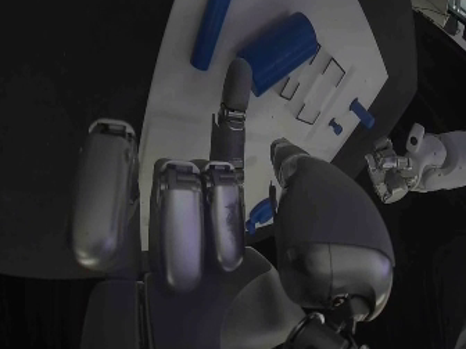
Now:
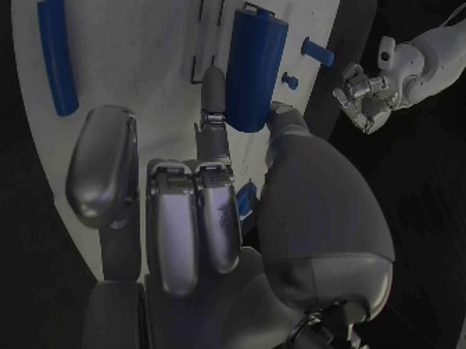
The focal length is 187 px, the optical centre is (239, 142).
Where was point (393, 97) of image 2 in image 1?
[412, 179]
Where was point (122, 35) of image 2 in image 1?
[250, 36]
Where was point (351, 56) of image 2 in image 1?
[383, 127]
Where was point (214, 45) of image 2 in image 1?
[301, 75]
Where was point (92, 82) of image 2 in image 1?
[217, 55]
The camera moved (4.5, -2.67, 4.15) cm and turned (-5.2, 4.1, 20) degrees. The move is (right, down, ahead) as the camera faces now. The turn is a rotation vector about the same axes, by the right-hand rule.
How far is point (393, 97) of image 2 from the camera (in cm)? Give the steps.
Same point in image 1: (412, 179)
Lens distortion: too large to triangulate
Depth by eye ≈ 26.2 cm
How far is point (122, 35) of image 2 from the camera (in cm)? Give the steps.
Same point in image 1: (250, 36)
Lens distortion: too large to triangulate
Depth by eye ≈ 9.6 cm
